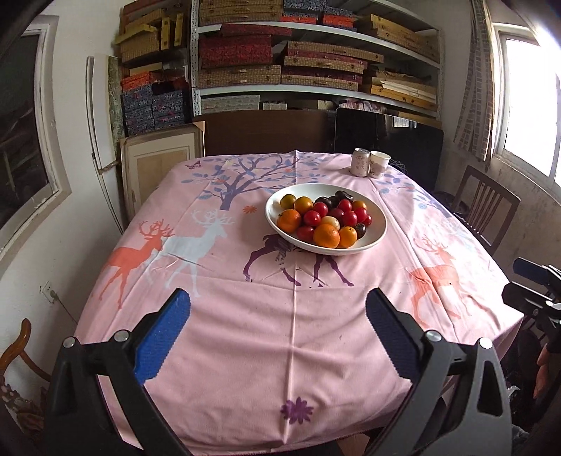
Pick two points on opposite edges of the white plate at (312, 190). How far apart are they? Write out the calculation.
Physical size ≈ 25.0 cm
Edges: (265, 209), (386, 229)
Size in the image = sqrt((386 - 265)^2 + (229 - 209)^2) = 123 px
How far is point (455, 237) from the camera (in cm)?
41.0
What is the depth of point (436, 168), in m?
1.363
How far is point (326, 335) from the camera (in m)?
0.251
